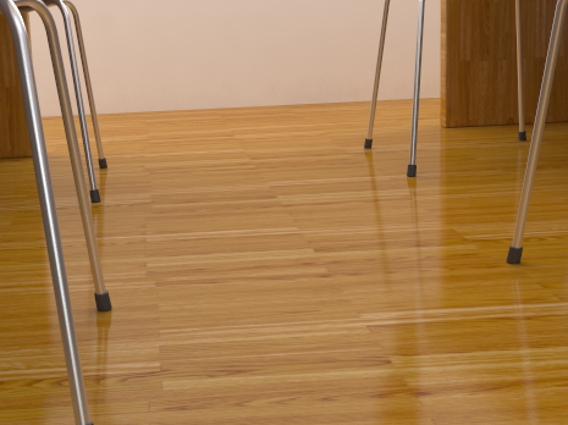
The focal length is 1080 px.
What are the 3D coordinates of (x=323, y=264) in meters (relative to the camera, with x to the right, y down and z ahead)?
(0.05, 0.07, 1.45)

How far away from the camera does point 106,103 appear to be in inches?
137

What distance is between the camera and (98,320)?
122 centimetres

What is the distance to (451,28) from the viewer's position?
2.78 m

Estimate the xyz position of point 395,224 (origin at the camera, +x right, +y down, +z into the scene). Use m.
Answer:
(0.17, 0.02, 1.69)

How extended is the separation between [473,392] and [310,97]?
2.65 m

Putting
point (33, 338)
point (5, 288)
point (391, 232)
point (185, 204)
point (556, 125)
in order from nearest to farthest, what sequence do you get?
point (33, 338) → point (5, 288) → point (391, 232) → point (185, 204) → point (556, 125)

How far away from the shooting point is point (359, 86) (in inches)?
141

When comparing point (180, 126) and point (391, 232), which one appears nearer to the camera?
point (391, 232)

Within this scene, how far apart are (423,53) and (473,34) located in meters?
0.81

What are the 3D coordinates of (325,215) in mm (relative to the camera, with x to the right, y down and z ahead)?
(66, 5, 1767)

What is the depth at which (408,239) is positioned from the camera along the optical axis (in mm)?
1577

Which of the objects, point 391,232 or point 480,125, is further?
point 480,125

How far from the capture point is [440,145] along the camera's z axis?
251 centimetres

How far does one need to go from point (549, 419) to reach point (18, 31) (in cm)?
54

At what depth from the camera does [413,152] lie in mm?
2107

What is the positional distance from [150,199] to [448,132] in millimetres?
1034

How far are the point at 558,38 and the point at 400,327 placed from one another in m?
0.42

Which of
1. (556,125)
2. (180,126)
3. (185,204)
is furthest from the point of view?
(180,126)

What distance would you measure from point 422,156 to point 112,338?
1322 millimetres

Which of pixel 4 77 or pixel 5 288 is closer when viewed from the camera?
pixel 5 288

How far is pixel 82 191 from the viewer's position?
1201mm

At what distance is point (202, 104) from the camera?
3.53m
